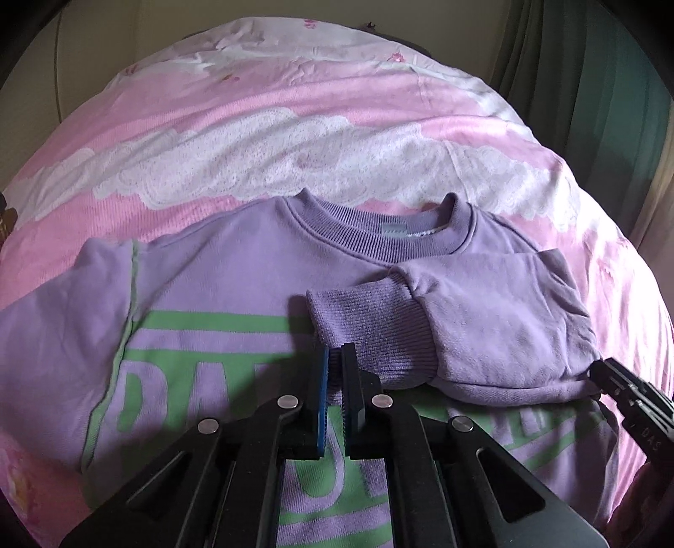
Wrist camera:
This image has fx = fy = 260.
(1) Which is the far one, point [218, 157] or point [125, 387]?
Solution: point [218, 157]
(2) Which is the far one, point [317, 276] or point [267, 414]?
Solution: point [317, 276]
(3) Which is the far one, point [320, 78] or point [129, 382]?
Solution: point [320, 78]
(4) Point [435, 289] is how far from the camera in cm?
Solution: ~14.5 centimeters
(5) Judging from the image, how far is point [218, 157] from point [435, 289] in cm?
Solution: ~22.1 centimeters
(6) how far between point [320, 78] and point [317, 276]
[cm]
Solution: ~37.2 centimeters
